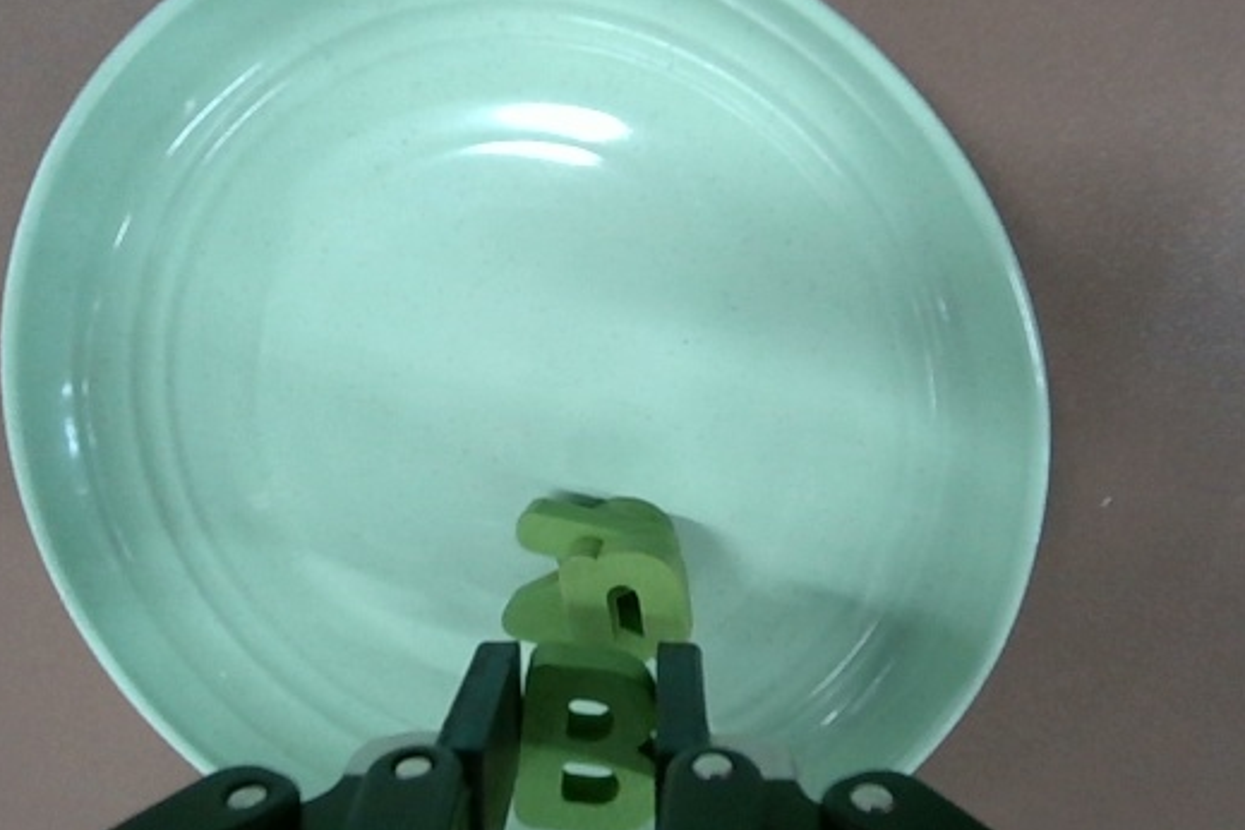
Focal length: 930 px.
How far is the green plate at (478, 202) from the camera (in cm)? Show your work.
Actual size ≈ 19.0 cm
Opposite edges: (3, 342), (1034, 337)
Apparent size = √((1034 - 3)² + (342 - 337)²) = 1031 px
Depth = focal length · actual size / apparent size = 930 · 19.0 / 1031 = 17.1 cm
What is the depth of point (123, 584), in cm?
20.0
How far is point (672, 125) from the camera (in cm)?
17.4
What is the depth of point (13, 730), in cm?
24.0
